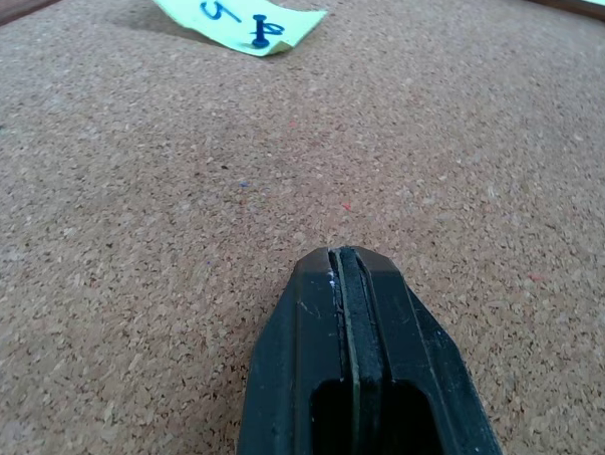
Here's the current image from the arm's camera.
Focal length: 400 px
- the spot at pixel (297, 127) distance from lens: 148 mm
- the spot at pixel (505, 45) distance from the spot at pixel (297, 127): 137 mm
- spatial distance the spot at pixel (446, 106) to the spot at pixel (202, 183): 107 mm
- nearer of the spot at pixel (446, 106) and the spot at pixel (202, 183): the spot at pixel (202, 183)
